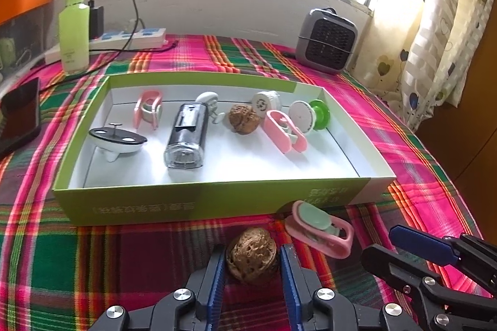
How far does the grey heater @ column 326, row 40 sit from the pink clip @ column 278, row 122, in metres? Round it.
0.30 m
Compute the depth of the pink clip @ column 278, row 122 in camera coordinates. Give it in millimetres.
209 mm
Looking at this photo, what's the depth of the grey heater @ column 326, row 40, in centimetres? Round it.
36 cm
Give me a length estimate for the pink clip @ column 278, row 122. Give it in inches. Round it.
2 in
